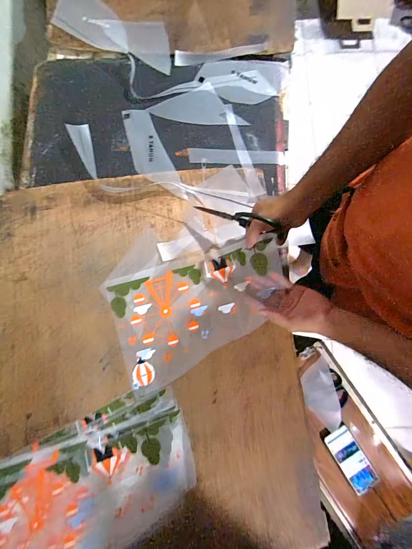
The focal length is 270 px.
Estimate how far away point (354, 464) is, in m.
0.684
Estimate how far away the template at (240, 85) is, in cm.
66.1
